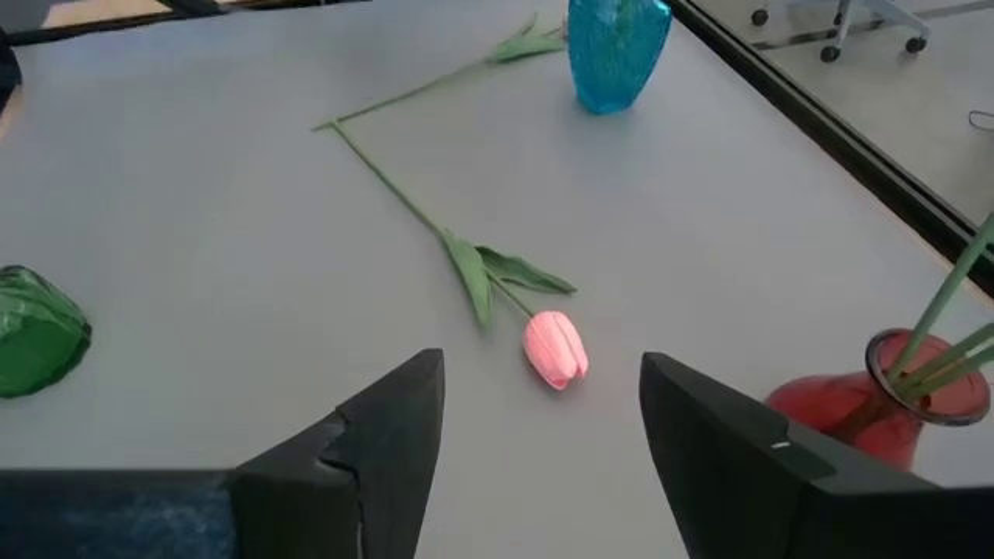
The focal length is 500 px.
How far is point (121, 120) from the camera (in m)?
0.475
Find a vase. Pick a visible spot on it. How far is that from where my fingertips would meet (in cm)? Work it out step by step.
Where the fingertips would meet: pixel (547, 369), depth ≈ 10.9 cm
Vase: pixel (615, 28), depth ≈ 39.9 cm
Ahead = object depth − fingertip depth = 39.9 − 10.9 = 29.0 cm
Right of the fingertips ≈ 8.3 cm
Down from the fingertips ≈ -22.2 cm
Total distance = √(ahead² + right² + down²) = √(29.0² + 8.3² + (-22.2)²) = 37.5 cm
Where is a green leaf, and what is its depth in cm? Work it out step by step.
Location: (519, 272)
Edge pixels: (482, 258), (575, 291)
Size in pixels = √((575 − 482)² + (291 − 258)²) = 99 px
True size ≈ 7.1 cm
Depth = focal length × true size ÷ size in pixels = 500 × 7.1 ÷ 99 = 35.9 cm
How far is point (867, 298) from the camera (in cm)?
34.3
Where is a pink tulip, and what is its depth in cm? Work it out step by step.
Location: (553, 347)
Edge pixels: (534, 315), (573, 377)
Size in pixels = √((573 − 534)² + (377 − 315)²) = 73 px
True size ≈ 4.5 cm
Depth = focal length × true size ÷ size in pixels = 500 × 4.5 ÷ 73 = 30.8 cm
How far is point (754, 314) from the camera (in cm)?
33.7
